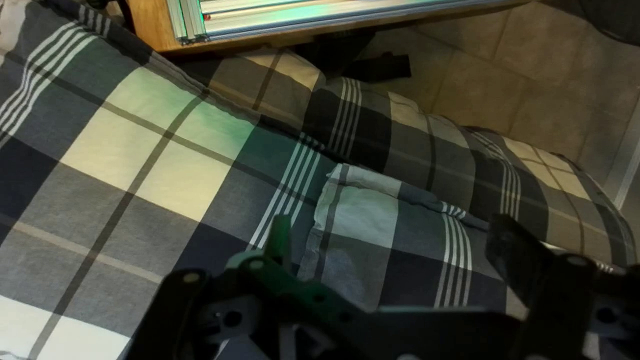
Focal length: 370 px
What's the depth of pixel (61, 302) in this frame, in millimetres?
The depth is 374 millimetres.
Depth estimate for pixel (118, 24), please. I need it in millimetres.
422 millimetres from the camera.
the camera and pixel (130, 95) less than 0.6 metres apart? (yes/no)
Yes
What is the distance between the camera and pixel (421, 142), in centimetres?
It's about 60.2 centimetres away.
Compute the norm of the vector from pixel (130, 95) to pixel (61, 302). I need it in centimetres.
It comes to 22.8 centimetres.
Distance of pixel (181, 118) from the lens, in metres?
0.423 metres or so.
